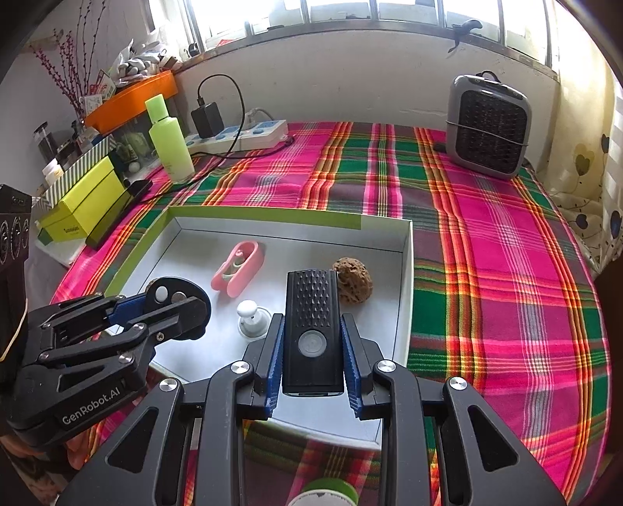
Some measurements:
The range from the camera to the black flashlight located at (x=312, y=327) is 10.8 centimeters.
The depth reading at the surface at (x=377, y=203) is 22.6 centimeters.
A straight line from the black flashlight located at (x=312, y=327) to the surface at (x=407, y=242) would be 9.6 centimeters long.
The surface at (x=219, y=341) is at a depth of 15.8 centimeters.
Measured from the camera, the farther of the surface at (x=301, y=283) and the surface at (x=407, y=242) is the surface at (x=407, y=242).
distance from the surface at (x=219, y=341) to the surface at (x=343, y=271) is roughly 10.1 centimeters
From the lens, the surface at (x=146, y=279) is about 20.7 centimeters away.
